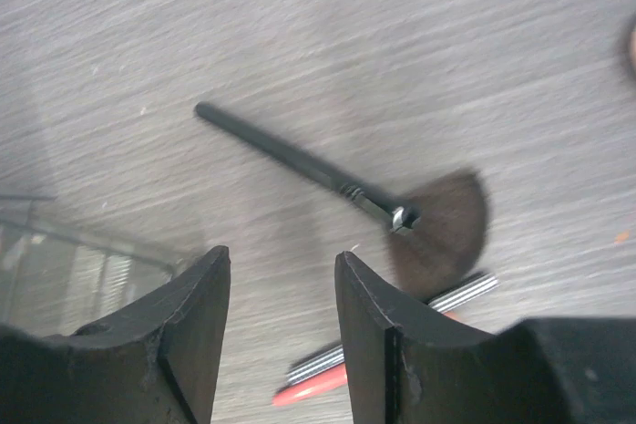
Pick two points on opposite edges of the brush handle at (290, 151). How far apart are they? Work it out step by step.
Real size ≈ 14.9 cm
Endpoints: (204, 102), (409, 221)
Size in the image = √((409 − 204)² + (221 − 102)²) = 237 px
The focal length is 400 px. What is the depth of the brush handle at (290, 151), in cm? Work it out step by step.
Depth = focal length × real size ÷ size in the image = 400 × 14.9 ÷ 237 = 25.1 cm
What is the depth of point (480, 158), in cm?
22.2
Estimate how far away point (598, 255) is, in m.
0.208
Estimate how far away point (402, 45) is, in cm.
23.2
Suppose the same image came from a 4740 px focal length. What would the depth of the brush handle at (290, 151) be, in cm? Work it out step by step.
Depth = focal length × real size ÷ size in the image = 4740 × 14.9 ÷ 237 = 298.0 cm
